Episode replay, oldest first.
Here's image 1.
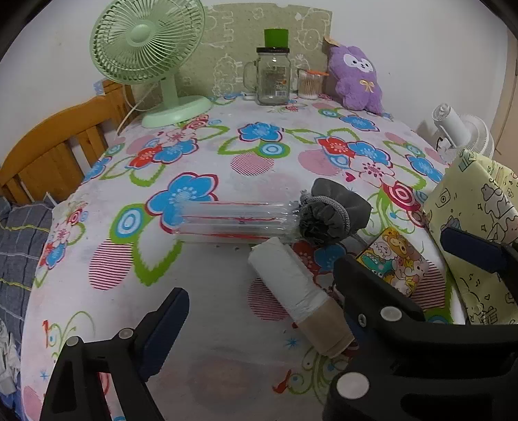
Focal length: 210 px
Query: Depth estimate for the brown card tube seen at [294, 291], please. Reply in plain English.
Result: Looks like 12.7 centimeters.
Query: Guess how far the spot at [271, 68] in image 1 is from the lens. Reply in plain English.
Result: I'd estimate 37.8 centimeters.
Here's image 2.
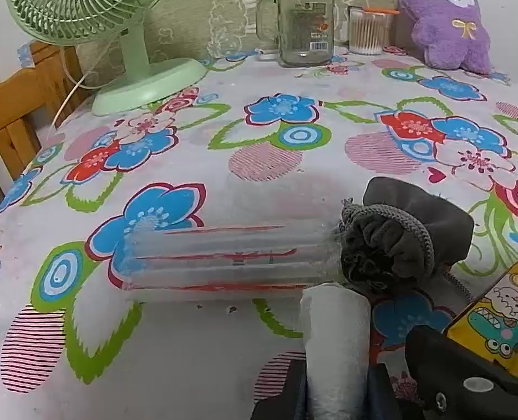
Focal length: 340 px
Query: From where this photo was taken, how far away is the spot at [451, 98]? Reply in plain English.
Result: I'd say 32.8 centimeters.
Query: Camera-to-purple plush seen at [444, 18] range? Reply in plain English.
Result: Approximately 39.9 centimeters.
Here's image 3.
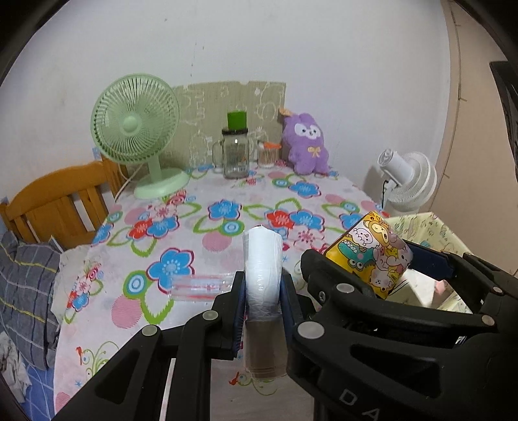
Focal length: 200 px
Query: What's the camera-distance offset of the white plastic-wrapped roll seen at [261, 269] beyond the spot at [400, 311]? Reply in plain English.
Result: The gap is 6.2 centimeters.
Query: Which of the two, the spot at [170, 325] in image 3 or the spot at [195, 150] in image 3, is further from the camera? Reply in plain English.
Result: Probably the spot at [195, 150] in image 3.
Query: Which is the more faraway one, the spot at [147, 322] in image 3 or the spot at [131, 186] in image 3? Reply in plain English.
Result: The spot at [131, 186] in image 3 is farther.
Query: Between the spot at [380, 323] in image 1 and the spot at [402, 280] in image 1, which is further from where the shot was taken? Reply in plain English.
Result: Probably the spot at [402, 280] in image 1.
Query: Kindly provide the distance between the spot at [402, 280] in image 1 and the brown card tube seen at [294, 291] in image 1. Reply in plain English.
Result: They're about 8.1 centimeters apart.
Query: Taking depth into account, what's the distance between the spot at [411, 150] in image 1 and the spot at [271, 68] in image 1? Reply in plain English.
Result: It's about 32.3 centimeters.
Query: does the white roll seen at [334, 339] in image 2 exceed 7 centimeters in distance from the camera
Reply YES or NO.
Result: YES
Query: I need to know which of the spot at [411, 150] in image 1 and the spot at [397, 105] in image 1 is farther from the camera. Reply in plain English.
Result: The spot at [397, 105] in image 1 sits farther back.
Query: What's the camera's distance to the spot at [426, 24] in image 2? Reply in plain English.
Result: Maybe 41.6 centimeters.
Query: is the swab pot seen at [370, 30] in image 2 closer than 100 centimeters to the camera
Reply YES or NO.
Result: YES
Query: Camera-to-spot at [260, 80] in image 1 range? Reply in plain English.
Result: Maybe 39.7 centimeters.
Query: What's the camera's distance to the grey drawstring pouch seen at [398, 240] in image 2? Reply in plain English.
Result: About 12.4 centimeters.
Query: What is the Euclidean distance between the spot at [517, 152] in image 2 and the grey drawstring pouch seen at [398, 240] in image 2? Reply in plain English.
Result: About 21.2 centimeters apart.
